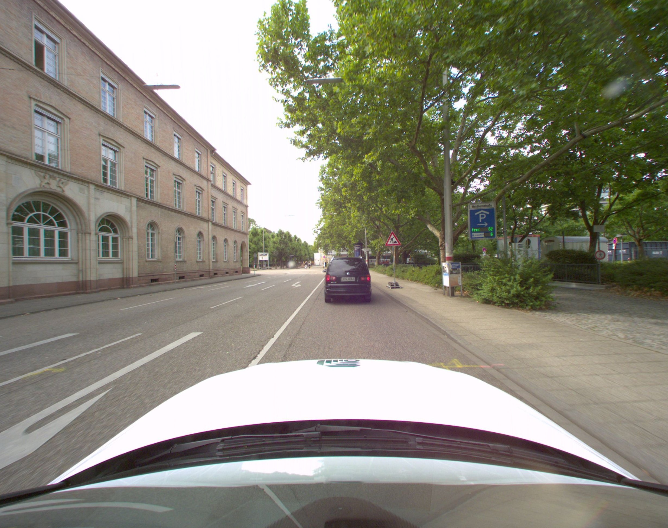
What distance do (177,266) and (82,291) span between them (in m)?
8.02

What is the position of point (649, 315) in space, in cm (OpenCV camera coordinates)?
(741, 120, 618)

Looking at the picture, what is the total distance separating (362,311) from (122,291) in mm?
14728

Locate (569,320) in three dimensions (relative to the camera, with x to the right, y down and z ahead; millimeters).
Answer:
(5219, 1241, 5828)

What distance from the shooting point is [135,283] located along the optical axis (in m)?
17.0

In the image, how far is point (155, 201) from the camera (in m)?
19.2

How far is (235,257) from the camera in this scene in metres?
35.3

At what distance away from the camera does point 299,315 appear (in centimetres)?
739

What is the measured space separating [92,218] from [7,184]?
368 cm

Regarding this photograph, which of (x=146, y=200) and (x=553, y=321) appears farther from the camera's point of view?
(x=146, y=200)

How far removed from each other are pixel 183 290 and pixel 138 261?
14.4 ft

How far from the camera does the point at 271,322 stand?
661 cm

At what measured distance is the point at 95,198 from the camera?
14324 millimetres

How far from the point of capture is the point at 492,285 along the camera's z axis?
25.8ft

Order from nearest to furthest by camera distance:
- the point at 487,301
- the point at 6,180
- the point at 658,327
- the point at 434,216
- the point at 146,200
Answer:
the point at 658,327 < the point at 487,301 < the point at 6,180 < the point at 146,200 < the point at 434,216

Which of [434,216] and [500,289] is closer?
[500,289]

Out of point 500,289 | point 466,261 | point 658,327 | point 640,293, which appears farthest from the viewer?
point 466,261

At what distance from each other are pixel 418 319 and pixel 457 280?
390cm

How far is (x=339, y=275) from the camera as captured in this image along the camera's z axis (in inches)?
354

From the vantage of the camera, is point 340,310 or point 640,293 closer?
point 340,310

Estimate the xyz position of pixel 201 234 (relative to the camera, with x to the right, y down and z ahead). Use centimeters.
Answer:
(-1291, -286, 2554)

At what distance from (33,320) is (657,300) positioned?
1883 centimetres

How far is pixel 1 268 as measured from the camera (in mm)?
10193
